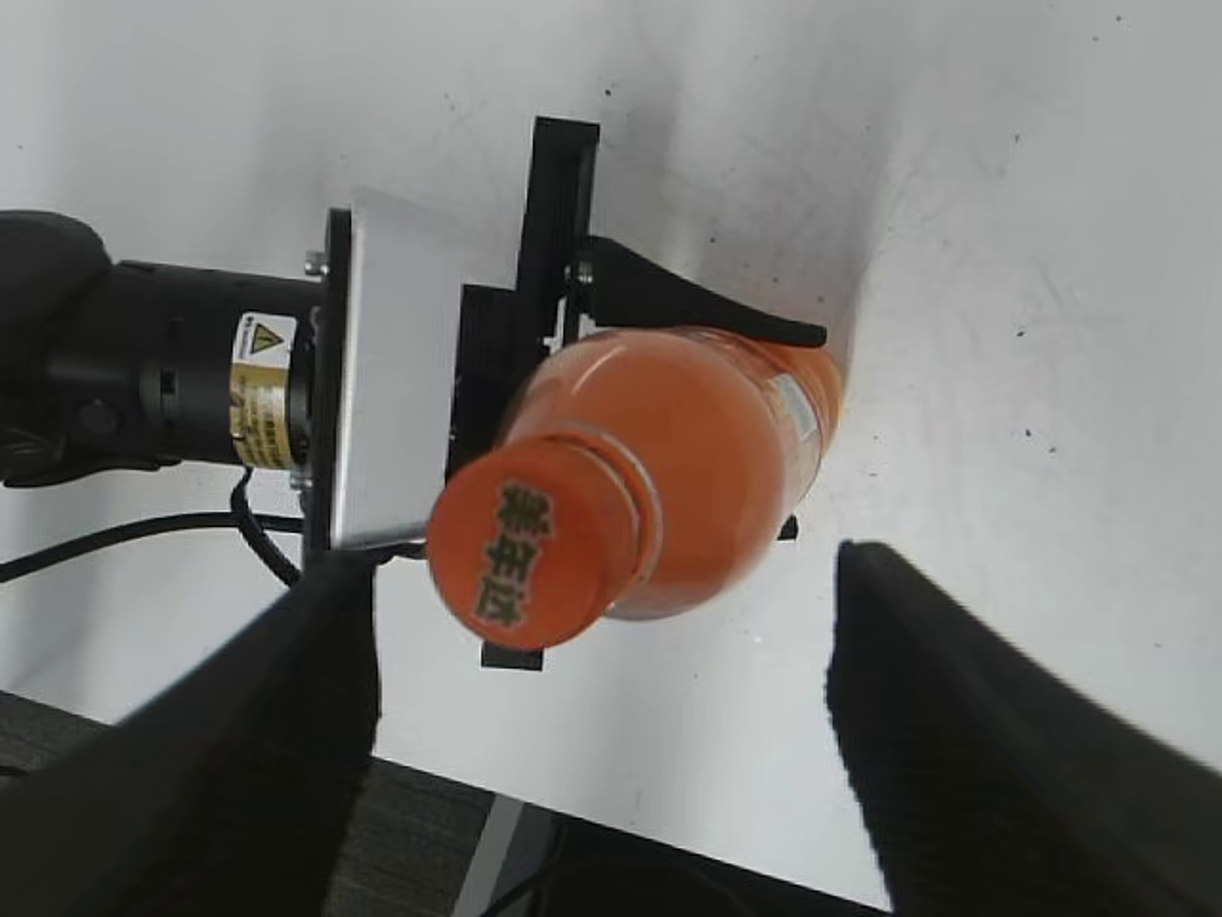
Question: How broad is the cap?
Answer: 3 cm.

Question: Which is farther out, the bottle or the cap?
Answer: The bottle.

